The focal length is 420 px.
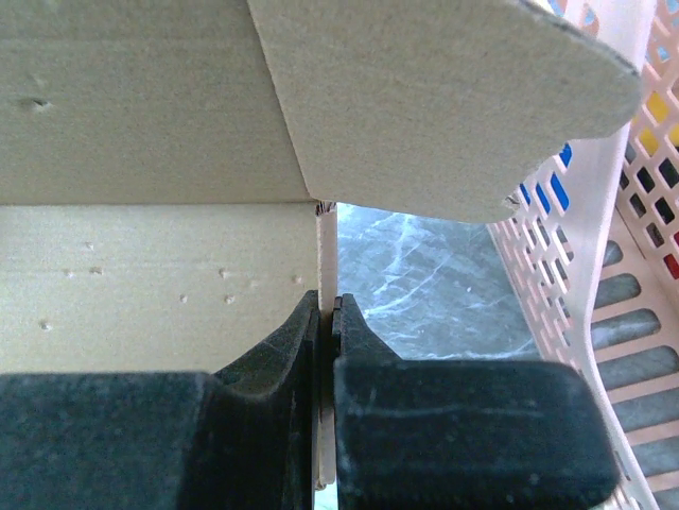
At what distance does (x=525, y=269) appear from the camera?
239 millimetres

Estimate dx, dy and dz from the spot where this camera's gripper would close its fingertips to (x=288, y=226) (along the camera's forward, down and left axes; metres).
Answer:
(0.034, -0.028, 0.023)

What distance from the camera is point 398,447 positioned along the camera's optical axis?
30mm

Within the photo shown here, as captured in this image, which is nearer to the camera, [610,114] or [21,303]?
[610,114]

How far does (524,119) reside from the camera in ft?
0.23

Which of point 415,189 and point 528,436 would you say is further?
point 415,189

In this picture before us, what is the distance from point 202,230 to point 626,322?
25.4 cm

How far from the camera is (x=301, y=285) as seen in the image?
0.603 ft

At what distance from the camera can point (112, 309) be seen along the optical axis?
181mm

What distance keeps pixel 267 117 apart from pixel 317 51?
0.02 m

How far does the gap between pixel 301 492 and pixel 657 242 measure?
27.0cm

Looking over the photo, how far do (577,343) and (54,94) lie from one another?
0.20m

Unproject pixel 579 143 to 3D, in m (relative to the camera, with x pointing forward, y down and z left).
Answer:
(0.119, -0.031, -0.067)

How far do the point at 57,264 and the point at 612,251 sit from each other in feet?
1.02

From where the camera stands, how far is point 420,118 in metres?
0.07

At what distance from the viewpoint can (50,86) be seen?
0.274 ft

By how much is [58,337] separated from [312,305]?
0.12 m

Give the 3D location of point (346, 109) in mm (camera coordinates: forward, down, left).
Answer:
(77, -26, 0)

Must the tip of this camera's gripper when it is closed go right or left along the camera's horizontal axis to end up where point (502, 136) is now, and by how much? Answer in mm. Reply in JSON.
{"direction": "right", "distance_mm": 31}

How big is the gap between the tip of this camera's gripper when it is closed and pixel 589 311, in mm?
95

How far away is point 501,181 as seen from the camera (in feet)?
0.29

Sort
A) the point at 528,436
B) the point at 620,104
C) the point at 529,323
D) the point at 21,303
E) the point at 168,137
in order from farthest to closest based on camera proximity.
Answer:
the point at 529,323
the point at 21,303
the point at 168,137
the point at 620,104
the point at 528,436

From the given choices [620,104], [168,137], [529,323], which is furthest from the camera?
[529,323]

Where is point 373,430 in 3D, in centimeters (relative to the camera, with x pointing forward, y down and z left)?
(3.0, 1.3, -0.2)

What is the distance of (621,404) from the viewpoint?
246 millimetres

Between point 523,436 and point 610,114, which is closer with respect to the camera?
point 523,436

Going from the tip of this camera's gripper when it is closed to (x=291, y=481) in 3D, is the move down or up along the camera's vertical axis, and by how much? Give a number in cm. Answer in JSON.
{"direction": "down", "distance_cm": 2.0}
